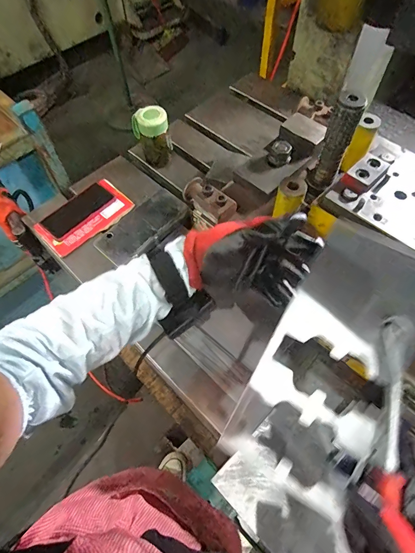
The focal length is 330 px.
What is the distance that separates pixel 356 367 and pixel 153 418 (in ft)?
3.960

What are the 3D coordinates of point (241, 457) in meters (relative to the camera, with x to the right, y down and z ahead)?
(0.053, 0.278, 0.509)

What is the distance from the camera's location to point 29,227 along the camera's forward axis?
745 mm

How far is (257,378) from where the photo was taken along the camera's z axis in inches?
12.68

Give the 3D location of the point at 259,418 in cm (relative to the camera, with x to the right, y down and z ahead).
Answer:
(8.3, 22.9, 53.4)

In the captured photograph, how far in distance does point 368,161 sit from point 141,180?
0.530 m

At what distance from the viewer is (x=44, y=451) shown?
1.446 metres

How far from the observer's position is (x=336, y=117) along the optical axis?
450mm

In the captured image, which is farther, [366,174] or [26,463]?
[26,463]

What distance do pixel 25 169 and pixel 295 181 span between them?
81.5 centimetres

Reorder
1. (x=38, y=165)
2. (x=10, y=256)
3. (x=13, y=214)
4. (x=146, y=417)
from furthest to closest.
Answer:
(x=146, y=417) → (x=10, y=256) → (x=38, y=165) → (x=13, y=214)

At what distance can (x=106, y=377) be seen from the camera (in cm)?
156.8

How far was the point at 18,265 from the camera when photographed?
3.882ft

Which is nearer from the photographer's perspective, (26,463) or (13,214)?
(13,214)

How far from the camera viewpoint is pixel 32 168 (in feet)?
3.166

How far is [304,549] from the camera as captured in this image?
0.451 m

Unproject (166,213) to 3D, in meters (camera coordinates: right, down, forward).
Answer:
(-0.073, -0.114, 0.597)

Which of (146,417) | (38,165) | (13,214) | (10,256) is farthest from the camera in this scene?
(146,417)

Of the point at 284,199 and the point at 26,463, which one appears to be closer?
the point at 284,199

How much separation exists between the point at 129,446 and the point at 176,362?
964mm

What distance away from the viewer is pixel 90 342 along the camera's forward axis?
0.333m

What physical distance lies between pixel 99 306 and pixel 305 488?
0.404 m

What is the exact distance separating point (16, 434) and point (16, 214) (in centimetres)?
63.9
